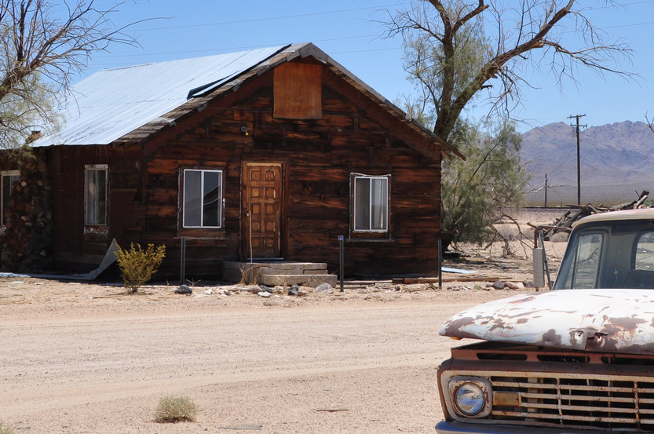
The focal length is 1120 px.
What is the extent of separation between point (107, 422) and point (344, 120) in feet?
58.7

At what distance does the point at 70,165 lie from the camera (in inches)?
1088

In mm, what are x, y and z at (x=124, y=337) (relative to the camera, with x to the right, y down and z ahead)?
(-2810, 1675, 16152)

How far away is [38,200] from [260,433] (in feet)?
67.7

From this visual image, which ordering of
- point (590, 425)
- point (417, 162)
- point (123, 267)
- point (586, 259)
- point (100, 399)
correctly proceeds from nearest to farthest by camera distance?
point (590, 425) → point (586, 259) → point (100, 399) → point (123, 267) → point (417, 162)

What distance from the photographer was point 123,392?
449 inches

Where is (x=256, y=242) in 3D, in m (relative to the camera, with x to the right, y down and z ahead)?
(-1.60, 0.57, 26.04)

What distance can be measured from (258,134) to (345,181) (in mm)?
2546

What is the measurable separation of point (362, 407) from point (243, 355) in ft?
14.2

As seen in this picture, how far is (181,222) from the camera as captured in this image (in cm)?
2503

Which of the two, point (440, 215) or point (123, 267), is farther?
point (440, 215)

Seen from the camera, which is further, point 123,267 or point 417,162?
point 417,162

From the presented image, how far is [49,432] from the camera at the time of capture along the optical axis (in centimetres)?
916

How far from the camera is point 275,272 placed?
24720 millimetres

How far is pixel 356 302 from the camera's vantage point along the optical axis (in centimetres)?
2228

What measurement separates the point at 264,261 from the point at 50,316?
7.07m

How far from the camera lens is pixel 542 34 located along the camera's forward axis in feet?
109

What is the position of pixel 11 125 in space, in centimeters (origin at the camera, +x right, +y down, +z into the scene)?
(-686, -201, 2513)

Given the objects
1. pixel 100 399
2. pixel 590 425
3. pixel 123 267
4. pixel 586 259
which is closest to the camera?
pixel 590 425

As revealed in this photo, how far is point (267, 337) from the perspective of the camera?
16231mm

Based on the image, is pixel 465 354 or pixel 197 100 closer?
pixel 465 354

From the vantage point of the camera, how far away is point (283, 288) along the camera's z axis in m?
23.8

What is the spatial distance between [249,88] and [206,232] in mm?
3372
